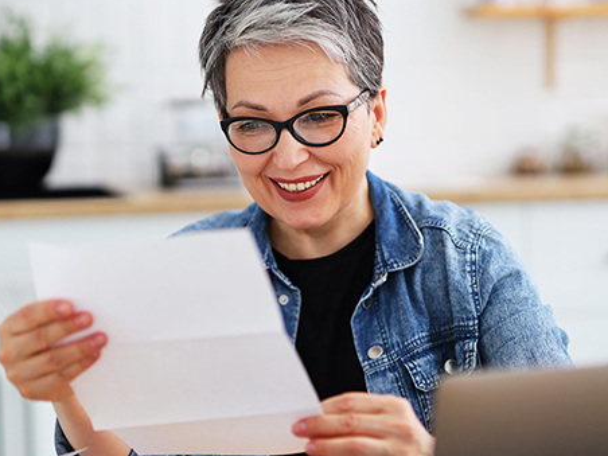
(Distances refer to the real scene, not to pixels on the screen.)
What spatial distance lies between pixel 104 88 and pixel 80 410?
1.89 m

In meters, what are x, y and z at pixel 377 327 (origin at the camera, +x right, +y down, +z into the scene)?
(0.10, 0.14, 1.24)

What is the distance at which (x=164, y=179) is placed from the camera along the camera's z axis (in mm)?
2670

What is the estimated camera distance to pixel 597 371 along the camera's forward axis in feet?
1.97

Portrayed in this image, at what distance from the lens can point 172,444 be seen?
872mm

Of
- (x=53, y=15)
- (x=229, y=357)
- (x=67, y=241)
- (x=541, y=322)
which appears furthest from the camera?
(x=53, y=15)

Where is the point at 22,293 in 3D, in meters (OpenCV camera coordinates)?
(-0.69, 0.16, 2.24)

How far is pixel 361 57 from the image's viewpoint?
3.96 ft

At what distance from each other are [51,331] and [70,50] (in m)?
1.93

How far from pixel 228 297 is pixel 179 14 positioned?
230 cm

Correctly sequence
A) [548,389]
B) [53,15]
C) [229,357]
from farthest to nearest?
[53,15] > [229,357] > [548,389]

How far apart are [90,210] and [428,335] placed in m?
1.26

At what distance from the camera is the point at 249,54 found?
1164 mm

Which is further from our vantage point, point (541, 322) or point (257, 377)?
point (541, 322)

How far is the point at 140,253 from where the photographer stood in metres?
0.73

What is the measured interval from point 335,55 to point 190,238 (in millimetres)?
537

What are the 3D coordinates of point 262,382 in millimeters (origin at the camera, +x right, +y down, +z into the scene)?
(-35, 132, 777)

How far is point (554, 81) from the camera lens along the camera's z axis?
3.08m

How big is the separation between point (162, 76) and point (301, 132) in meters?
1.81

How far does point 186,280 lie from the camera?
727 mm

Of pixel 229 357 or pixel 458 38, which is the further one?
pixel 458 38

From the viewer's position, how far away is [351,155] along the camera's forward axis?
1.22m
